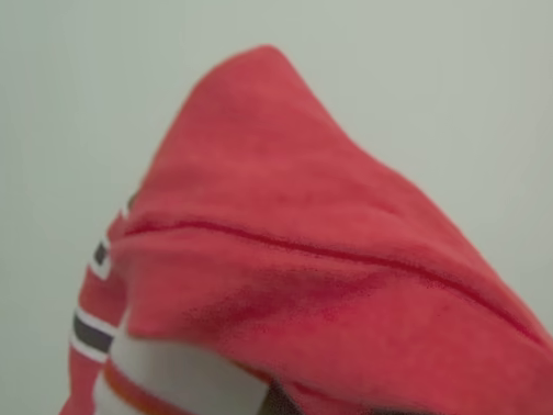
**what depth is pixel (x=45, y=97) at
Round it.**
70 centimetres

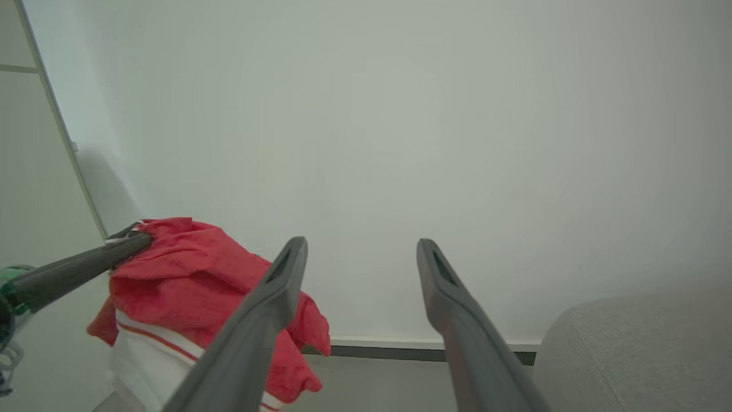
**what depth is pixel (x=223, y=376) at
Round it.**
6 centimetres

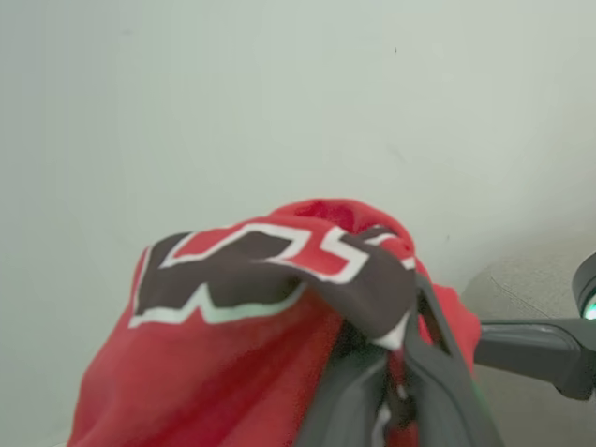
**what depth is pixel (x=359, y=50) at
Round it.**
67 centimetres

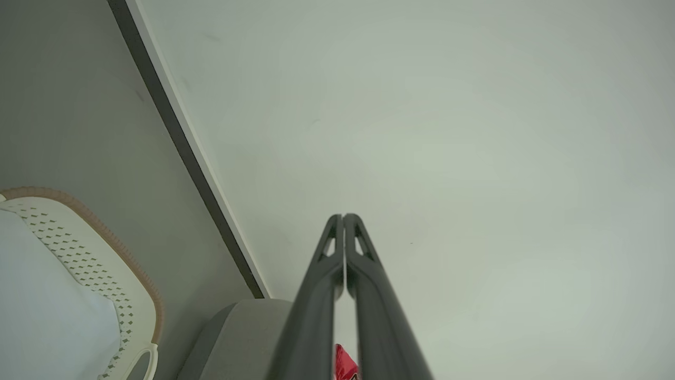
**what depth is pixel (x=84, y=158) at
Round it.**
45 centimetres

